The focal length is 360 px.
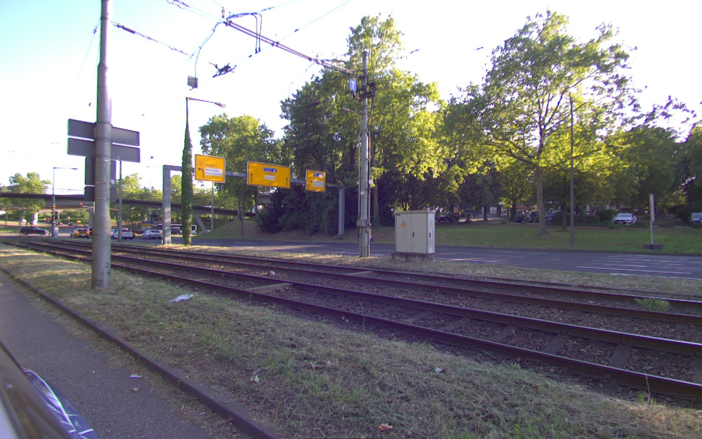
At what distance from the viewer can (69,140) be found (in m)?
7.66

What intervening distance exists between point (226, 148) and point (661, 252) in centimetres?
5773

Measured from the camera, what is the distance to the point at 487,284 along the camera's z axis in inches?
361

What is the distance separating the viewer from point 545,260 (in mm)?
16451

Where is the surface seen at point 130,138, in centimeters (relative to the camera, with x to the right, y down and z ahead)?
(-505, -182, 855)

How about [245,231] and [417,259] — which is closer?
[417,259]

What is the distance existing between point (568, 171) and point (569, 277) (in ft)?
84.0

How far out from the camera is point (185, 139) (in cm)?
2461

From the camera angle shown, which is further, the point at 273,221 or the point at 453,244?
the point at 273,221

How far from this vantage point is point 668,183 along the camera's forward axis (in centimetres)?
5120

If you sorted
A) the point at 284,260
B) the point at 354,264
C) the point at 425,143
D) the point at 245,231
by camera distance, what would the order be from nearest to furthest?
the point at 354,264 → the point at 284,260 → the point at 425,143 → the point at 245,231

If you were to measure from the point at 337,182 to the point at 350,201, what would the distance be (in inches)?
159

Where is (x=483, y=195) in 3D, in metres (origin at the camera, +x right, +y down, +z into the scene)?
(19.98, -3.16, 53.02)

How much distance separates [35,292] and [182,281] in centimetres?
299

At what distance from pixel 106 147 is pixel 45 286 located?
11.4ft

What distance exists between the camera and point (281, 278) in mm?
10675

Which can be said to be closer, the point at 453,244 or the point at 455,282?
the point at 455,282

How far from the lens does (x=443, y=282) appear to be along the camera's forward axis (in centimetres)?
979

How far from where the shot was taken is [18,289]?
346 inches

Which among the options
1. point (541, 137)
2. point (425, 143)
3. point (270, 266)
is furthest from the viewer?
point (425, 143)

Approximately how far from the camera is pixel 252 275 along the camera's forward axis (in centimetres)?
1163

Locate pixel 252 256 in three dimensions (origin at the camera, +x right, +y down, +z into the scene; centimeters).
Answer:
(-448, 180, 1757)

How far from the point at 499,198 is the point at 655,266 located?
53619 millimetres
